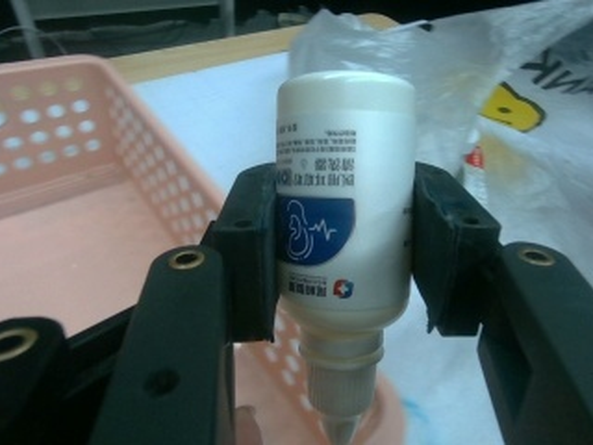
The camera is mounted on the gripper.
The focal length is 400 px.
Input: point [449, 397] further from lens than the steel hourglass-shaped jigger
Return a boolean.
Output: No steel hourglass-shaped jigger in this image
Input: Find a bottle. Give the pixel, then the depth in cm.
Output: [345, 139], 8.7cm
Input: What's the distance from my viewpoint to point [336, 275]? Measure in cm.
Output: 9.5cm
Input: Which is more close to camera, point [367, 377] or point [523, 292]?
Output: Point [523, 292]
